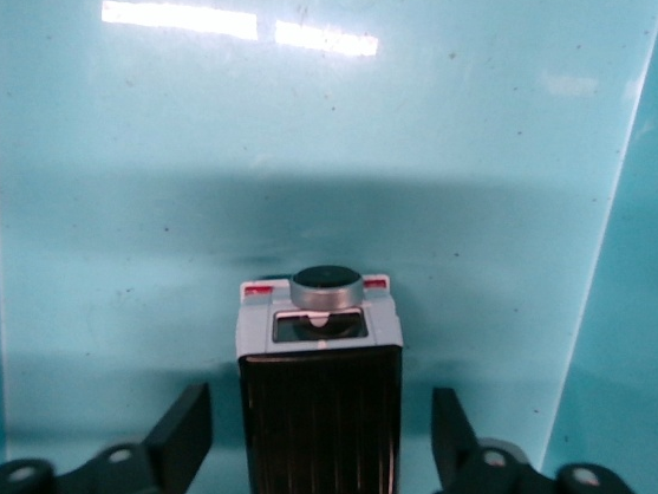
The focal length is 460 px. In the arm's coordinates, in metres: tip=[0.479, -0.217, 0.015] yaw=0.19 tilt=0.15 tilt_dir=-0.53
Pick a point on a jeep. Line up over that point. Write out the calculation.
Jeep: at (317, 408)
Where the gripper would land: (324, 405)
Offset right in the picture ~ -0.003 m
Offset up in the picture ~ 0.021 m
Picture right, in the arm's axes = (cos(yaw), sin(yaw)) = (cos(0.19), sin(0.19)) = (0.982, 0.189)
Picture up, in the arm's axes = (-sin(yaw), cos(yaw)) = (-0.189, 0.982)
Move = offset right * picture right + offset up * picture up = -0.003 * (0.982, 0.189) + 0.021 * (-0.189, 0.982) = (-0.007, 0.020) m
New position = tip + move = (0.479, -0.217) + (-0.007, 0.020) = (0.472, -0.197) m
Length of the move = sqrt((-0.007)**2 + 0.020**2) = 0.021 m
Lined up already (within 0.02 m)? 0.021 >= 0.02, so no
